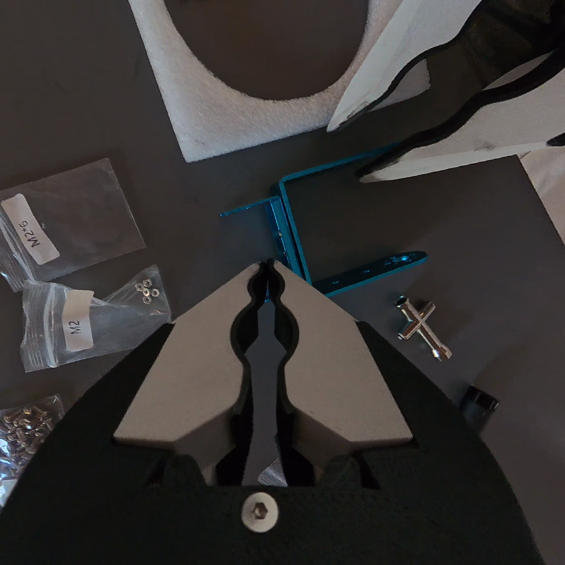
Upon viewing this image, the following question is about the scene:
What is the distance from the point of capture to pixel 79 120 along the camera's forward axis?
135 millimetres

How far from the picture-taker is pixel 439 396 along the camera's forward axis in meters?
0.07

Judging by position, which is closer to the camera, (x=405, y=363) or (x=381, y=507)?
(x=381, y=507)

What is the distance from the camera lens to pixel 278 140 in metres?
0.15

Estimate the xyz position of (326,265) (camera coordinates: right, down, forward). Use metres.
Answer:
(0.023, -0.008, 0.169)

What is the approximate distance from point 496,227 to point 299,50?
0.14 m

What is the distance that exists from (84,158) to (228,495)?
147 mm

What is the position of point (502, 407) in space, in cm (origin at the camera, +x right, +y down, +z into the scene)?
(14.3, 8.3, 21.0)

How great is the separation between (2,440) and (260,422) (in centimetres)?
12.7

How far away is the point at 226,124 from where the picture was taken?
137 millimetres

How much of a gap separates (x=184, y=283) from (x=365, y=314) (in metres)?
0.10

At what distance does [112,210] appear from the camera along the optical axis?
0.14 metres

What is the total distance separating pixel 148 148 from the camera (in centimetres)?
14.2

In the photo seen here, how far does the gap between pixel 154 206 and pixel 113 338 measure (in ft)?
0.21

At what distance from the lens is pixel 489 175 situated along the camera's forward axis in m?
0.18

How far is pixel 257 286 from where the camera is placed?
0.395 feet

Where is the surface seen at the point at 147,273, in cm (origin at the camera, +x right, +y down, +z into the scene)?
(-6.5, -0.4, 14.9)

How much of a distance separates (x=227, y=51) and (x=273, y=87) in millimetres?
24

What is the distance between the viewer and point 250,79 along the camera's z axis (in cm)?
14.6

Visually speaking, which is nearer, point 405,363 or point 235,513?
point 235,513
